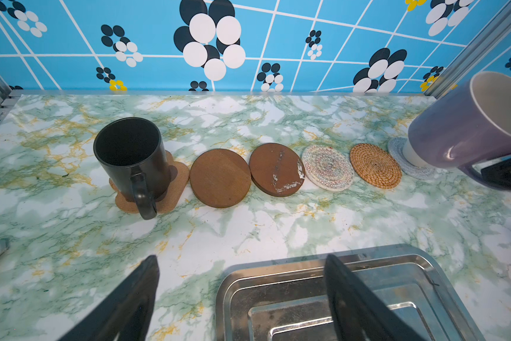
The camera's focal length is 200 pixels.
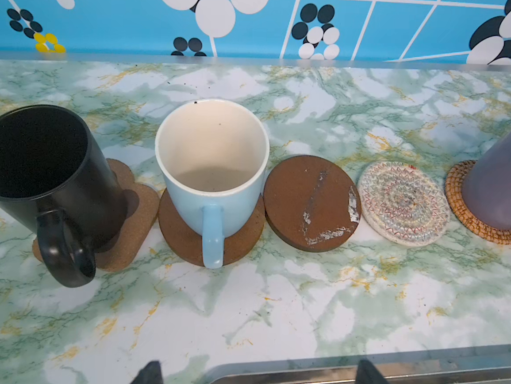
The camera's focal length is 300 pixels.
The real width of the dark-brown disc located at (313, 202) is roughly 10.6 centimeters.
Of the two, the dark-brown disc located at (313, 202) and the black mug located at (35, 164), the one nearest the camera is the black mug.
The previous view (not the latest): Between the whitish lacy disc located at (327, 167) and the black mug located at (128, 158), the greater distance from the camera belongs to the whitish lacy disc.
